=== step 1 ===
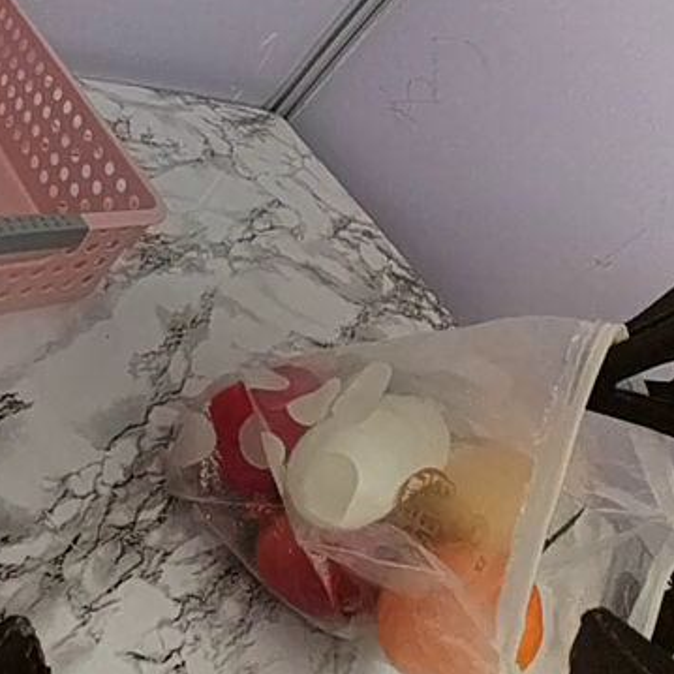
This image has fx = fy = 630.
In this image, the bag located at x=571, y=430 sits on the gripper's right.
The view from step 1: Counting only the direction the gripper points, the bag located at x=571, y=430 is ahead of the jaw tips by 0.08 meters.
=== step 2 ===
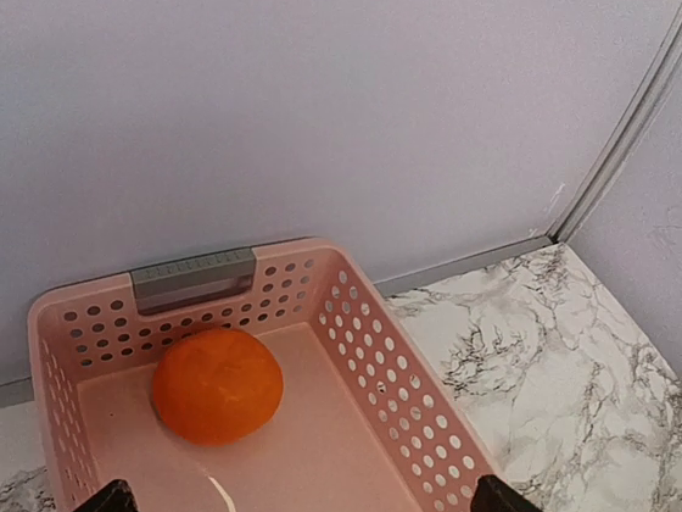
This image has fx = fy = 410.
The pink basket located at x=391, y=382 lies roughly 0.18 meters from the fingertips.
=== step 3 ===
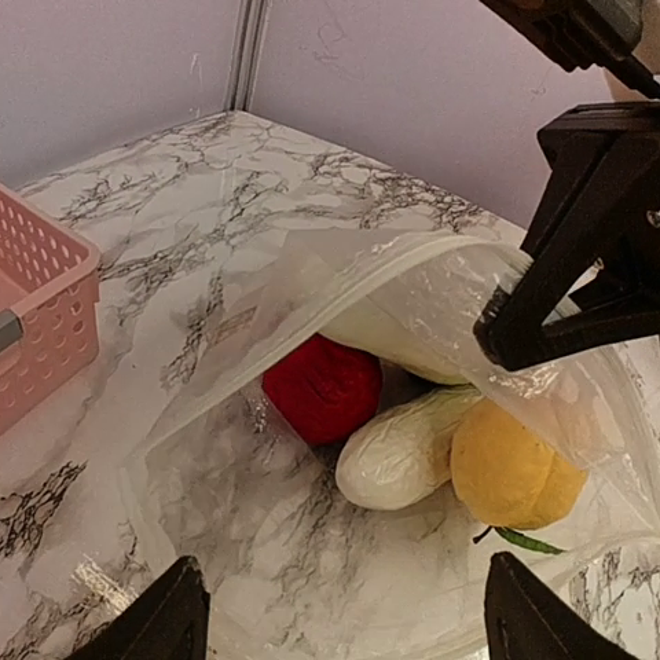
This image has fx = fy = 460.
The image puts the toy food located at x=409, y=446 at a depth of 0.23 meters.
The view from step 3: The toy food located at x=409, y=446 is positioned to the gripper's right.
